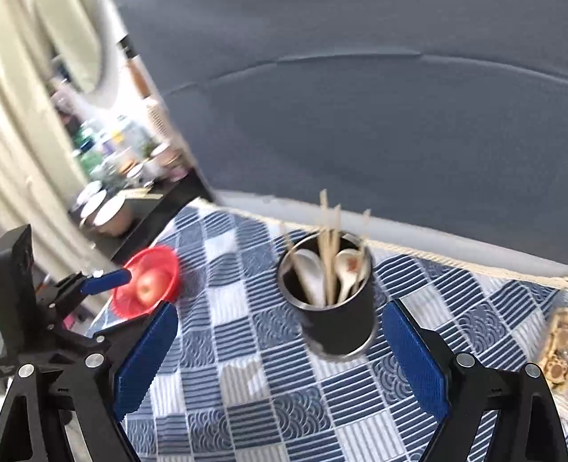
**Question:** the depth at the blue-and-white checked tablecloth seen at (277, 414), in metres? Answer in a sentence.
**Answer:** Along the camera's viewing axis, the blue-and-white checked tablecloth seen at (277, 414) is 0.327 m out.

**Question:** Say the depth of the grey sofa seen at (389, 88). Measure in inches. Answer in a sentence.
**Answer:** Looking through the camera, the grey sofa seen at (389, 88) is about 11.9 in away.

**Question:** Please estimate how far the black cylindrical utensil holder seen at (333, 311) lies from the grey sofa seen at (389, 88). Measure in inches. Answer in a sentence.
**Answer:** Measured in 3D, the distance from the black cylindrical utensil holder seen at (333, 311) to the grey sofa seen at (389, 88) is 11.0 in.

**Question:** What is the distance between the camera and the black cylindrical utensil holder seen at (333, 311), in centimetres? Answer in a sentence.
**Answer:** In camera coordinates, the black cylindrical utensil holder seen at (333, 311) has a depth of 25.7 cm.

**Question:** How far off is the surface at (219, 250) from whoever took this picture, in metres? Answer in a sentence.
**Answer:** In camera coordinates, the surface at (219, 250) has a depth of 0.575 m.

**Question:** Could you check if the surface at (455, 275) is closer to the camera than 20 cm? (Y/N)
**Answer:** N

